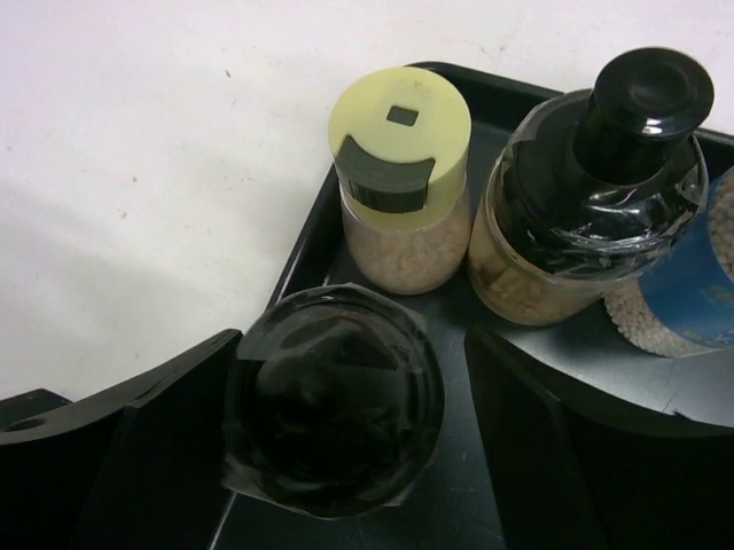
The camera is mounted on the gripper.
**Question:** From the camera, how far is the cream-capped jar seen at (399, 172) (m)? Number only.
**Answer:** 0.140

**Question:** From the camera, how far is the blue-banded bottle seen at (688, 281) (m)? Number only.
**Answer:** 0.153

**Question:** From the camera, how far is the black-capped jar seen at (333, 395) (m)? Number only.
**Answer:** 0.118

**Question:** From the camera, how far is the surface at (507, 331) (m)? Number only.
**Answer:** 0.228

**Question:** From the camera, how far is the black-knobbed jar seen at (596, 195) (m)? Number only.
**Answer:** 0.124

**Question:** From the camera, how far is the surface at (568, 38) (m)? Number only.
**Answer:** 0.269

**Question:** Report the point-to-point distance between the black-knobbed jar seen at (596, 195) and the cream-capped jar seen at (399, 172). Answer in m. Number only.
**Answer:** 0.057

